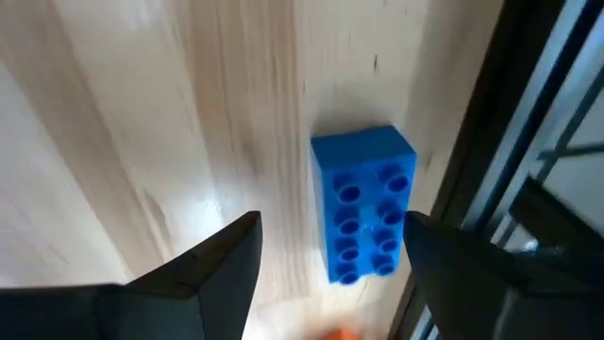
- How far do I shift left or right to line up with the blue eight-stud block? [centimetres] Number only. Positive means right.
= +0.9
